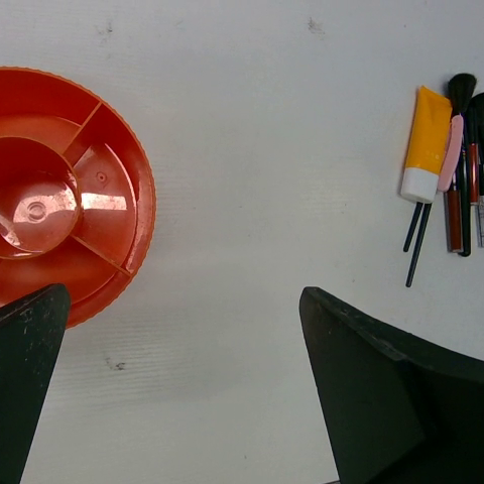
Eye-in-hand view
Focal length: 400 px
Question: distance left right from fingers to the orange-white tube, in m?
Answer: Probably 0.23 m right.

Question: I want to know the distance between the gripper fingertips and the orange tub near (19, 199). Use m.
Answer: 0.16 m in a straight line.

